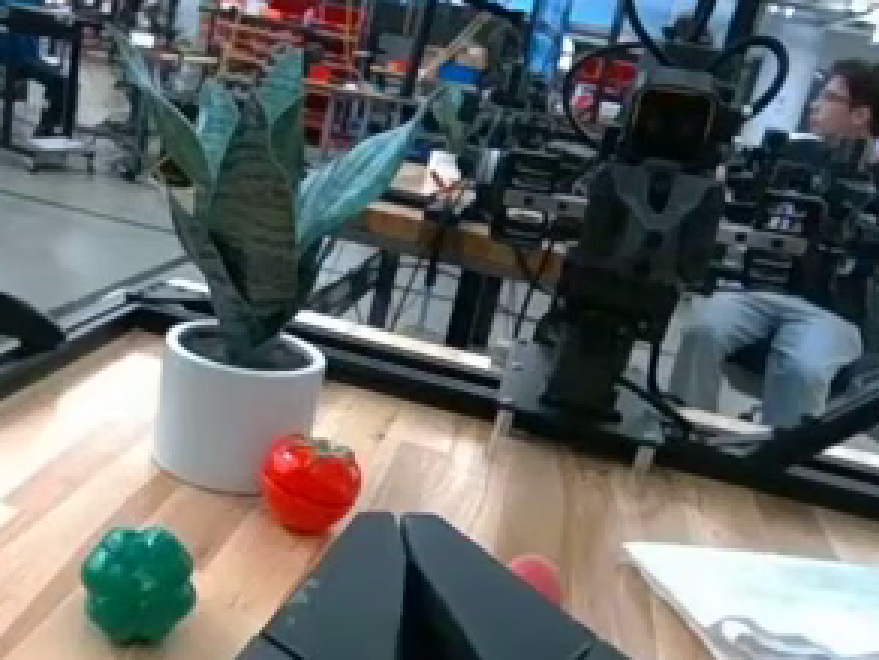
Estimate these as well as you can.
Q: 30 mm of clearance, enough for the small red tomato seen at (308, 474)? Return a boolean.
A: False
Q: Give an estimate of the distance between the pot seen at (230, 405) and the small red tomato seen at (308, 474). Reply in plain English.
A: I get 64 mm.
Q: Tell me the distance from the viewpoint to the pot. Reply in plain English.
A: 545 mm or so.
